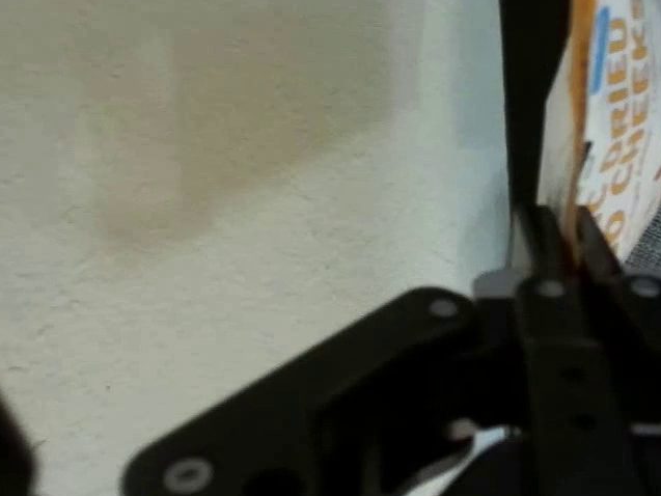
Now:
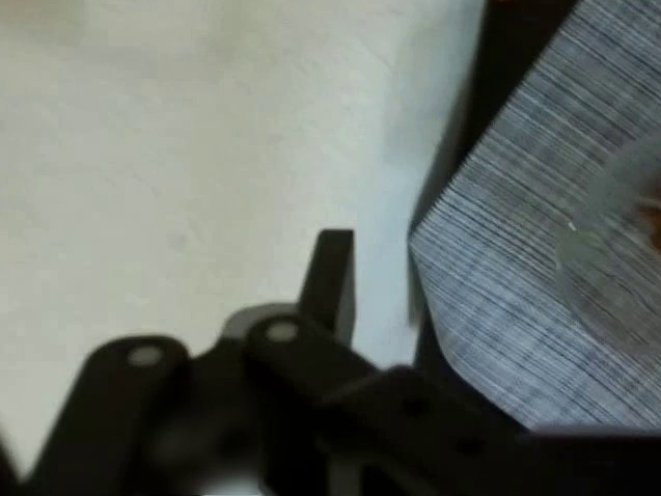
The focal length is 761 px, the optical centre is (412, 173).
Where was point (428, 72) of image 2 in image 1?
[481, 256]
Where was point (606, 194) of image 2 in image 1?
hidden
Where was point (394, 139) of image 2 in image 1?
hidden
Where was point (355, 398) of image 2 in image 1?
on the gripper
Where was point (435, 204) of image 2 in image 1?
hidden
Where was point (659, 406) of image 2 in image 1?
out of view
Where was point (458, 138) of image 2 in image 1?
hidden
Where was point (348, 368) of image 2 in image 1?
on the gripper
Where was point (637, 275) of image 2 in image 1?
out of view
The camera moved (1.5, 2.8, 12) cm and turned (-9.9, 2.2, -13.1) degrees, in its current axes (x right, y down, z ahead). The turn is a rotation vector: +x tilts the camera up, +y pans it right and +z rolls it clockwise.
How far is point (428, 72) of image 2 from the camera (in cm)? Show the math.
In image 1: (481, 256)
Lens distortion: small
With the camera's turn undone = (481, 256) rotated by (9.9, -2.2, 13.1) degrees = (446, 135)
Parallax in y = 135 - 72 = 63 px
Pixels from centre = 135 - 173 = -38 px
Depth = (focal length * move down - pixels from centre * move ahead) / parallax = (761 * 2.8 - (-38) * 12) / 63 = (2130.8 - (-456)) / 63 = 2586.8 / 63 = 41.1 cm
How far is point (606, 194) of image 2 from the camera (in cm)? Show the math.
In image 1: hidden, so can't triangulate
Depth by eye ≈ 40.6 cm
